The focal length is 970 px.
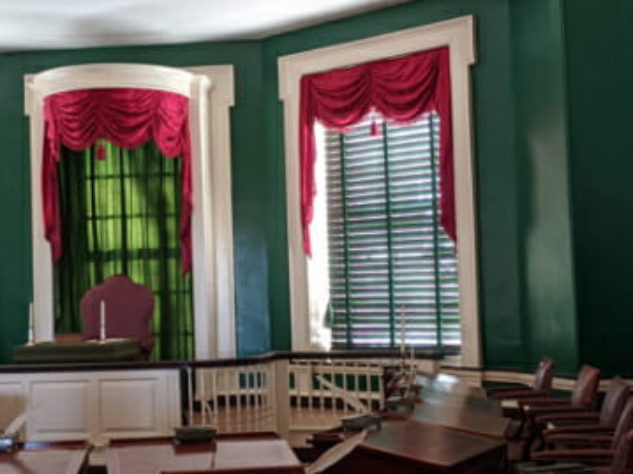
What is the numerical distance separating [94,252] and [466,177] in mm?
3859

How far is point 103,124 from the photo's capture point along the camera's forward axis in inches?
353

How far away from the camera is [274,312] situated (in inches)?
372

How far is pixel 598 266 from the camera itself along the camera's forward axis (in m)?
7.09

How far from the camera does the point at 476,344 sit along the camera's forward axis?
8061 mm

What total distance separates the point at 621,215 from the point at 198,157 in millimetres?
4122

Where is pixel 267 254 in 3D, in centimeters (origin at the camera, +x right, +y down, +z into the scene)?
(-49, 17, 950)

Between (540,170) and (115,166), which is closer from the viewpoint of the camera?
(540,170)

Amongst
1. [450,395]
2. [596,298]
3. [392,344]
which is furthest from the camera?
[392,344]

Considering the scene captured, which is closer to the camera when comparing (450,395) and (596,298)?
(450,395)

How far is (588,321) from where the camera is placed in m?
7.06

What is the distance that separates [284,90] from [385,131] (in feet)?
3.78

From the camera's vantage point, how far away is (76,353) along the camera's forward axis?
299 inches

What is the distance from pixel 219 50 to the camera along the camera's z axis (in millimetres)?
9586

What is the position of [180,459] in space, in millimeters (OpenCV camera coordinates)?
(-506, 825, 3586)

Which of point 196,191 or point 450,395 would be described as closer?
point 450,395

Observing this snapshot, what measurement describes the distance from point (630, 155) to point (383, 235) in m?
2.38

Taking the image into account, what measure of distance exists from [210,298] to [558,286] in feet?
11.6

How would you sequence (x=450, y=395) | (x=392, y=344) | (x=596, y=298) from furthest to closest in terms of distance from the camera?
(x=392, y=344), (x=596, y=298), (x=450, y=395)

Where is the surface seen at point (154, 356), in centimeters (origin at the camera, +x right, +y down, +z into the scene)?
(-163, 120, 969)

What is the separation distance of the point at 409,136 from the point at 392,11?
1117mm

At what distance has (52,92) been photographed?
29.7 ft

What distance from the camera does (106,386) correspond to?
296 inches
